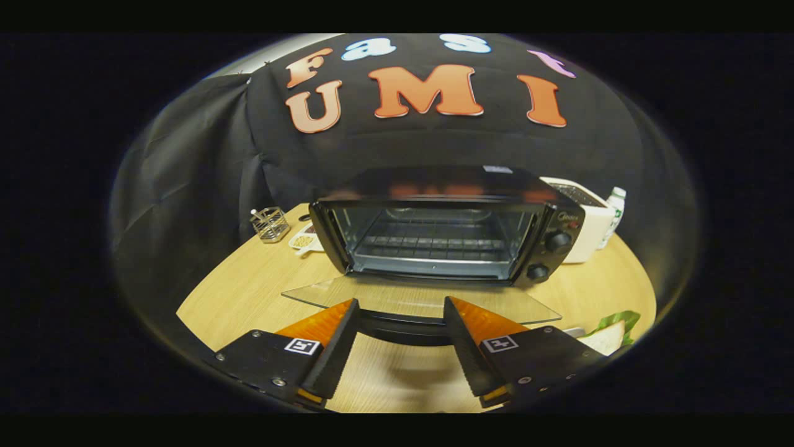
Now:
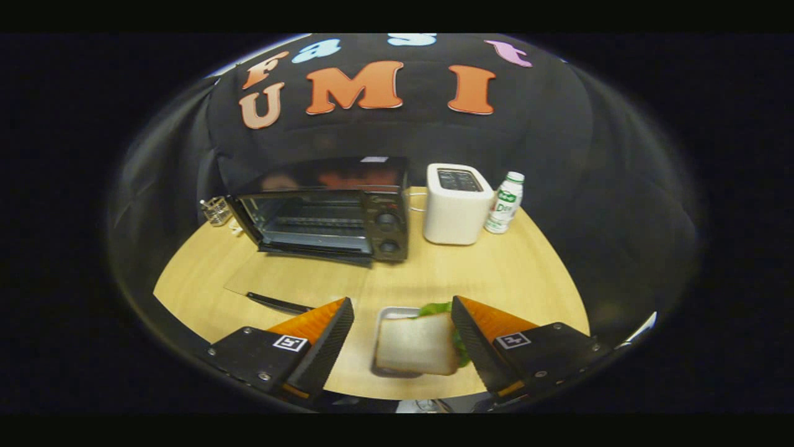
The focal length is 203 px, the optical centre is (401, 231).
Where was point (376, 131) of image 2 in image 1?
[457, 141]
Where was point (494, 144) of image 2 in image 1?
[569, 158]
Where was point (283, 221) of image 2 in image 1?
[374, 240]
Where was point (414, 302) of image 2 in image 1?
hidden
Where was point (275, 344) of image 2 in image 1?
on the gripper
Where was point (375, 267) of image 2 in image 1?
[510, 294]
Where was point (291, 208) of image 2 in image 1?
[380, 223]
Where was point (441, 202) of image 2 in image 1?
hidden
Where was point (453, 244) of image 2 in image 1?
[571, 263]
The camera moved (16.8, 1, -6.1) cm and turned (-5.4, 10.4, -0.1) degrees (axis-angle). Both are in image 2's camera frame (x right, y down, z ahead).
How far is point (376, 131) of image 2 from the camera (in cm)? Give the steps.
Match in image 1: (457, 141)
Lens distortion: too large to triangulate
Depth ≈ 64.5 cm
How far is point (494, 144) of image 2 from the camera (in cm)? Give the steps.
Match in image 1: (569, 158)
Lens distortion: too large to triangulate
Depth ≈ 63.0 cm
